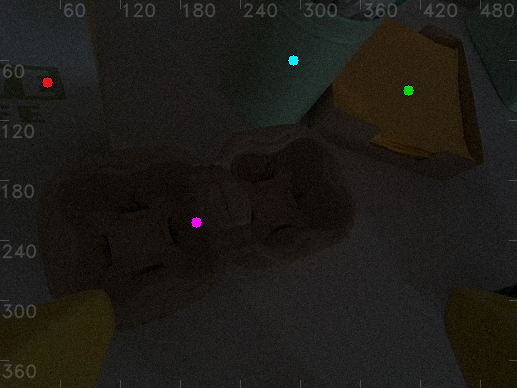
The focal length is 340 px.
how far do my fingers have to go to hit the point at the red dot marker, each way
11.6 cm to the left, 4.6 cm up, 10.2 cm forward.

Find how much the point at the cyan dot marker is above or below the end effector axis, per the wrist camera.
4.4 cm up.

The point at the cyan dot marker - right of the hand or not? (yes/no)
Yes.

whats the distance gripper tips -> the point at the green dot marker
Roughly 39.6 cm.

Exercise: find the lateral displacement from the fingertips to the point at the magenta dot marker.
5.3 cm to the left.

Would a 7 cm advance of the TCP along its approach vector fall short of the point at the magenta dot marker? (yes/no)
Yes.

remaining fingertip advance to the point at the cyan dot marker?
Roughly 22.2 cm.

